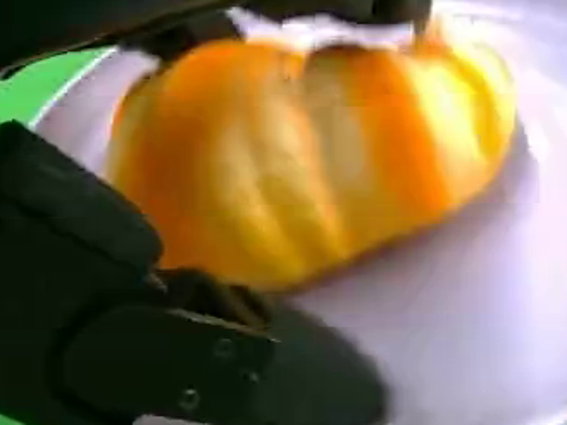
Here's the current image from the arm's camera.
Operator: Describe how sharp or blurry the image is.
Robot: Blurry and low in detail
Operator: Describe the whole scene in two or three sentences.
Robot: A black robotic gripper is positioned around an orange and yellow striped object that looks like a bread roll. The object is over a white, rounded surface that looks like a plate. Bits of bright green show at the left edge.
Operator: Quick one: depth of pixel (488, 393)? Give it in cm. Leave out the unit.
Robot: 13.9
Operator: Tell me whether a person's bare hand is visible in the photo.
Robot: No, there isn't one.
